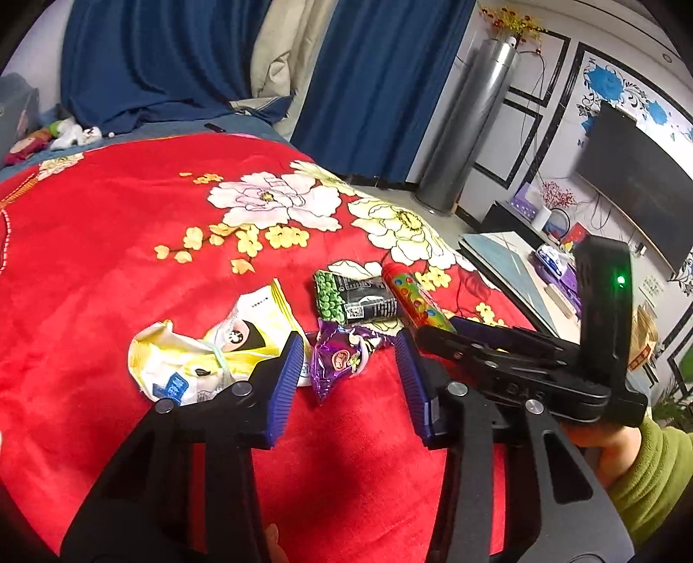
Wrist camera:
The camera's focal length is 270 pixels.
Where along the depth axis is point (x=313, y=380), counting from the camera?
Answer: 0.14 metres
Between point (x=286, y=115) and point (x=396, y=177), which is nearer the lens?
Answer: point (x=286, y=115)
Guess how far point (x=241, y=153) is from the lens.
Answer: 0.40 metres
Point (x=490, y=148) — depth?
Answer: 2.00 metres
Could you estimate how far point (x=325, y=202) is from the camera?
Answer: 0.35 metres
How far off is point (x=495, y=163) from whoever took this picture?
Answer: 2.03 metres
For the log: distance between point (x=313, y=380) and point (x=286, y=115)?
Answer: 1.55 metres
